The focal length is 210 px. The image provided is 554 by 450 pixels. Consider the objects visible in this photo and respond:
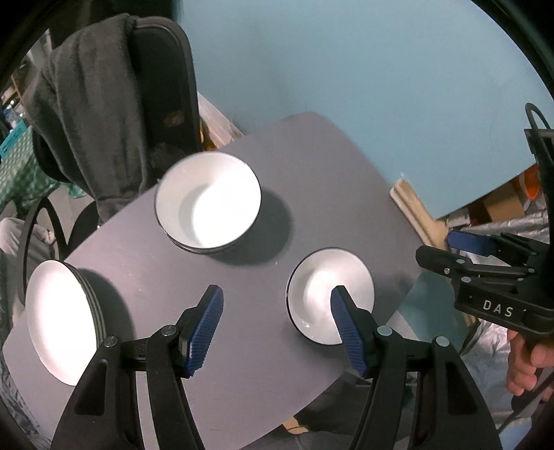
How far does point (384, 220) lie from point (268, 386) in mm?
304

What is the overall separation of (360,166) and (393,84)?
0.16 meters

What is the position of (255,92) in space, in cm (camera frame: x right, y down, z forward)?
(-5.2, -36.5, 46.0)

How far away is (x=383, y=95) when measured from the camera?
0.24 metres

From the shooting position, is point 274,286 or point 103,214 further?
point 103,214

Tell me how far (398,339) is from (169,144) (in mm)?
418

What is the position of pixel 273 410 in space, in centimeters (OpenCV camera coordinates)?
(-0.3, 22.6, 20.3)

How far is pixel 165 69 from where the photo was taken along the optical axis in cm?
21.0

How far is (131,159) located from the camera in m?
0.33

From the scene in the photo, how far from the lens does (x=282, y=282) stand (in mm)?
260

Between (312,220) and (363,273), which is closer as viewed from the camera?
(363,273)

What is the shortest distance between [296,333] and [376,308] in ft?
0.41

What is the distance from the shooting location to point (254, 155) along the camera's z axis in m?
0.31

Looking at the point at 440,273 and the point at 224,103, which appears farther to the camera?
the point at 224,103

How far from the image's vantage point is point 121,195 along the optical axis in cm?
39.8

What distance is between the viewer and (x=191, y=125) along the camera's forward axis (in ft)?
0.89

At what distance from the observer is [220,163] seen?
22.8 cm

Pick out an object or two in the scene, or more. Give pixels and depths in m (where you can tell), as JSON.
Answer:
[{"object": "grey table", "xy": [242, 363], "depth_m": 0.219}, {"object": "single small white plate", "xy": [326, 294]}, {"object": "blue wall", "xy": [346, 69], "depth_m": 0.259}, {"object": "dark grey garment", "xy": [90, 104]}]
